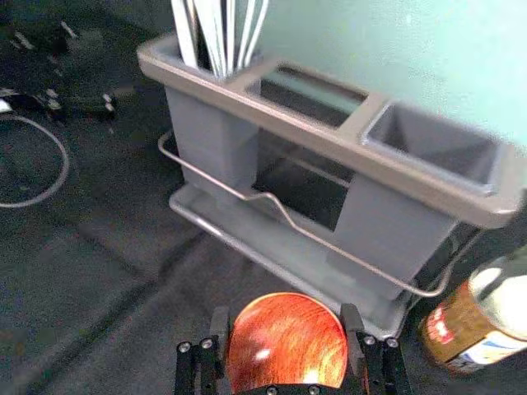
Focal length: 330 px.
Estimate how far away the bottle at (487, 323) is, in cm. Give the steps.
True size: about 4.9 cm
Edges: (468, 279), (503, 357)
Size in pixels = sqrt((503 - 468)^2 + (357 - 279)^2) = 85 px
Distance = focal length * true size / size in pixels = 330 * 4.9 / 85 = 19.0 cm
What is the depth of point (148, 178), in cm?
35.5
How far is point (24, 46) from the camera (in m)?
0.28
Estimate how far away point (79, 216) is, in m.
0.32
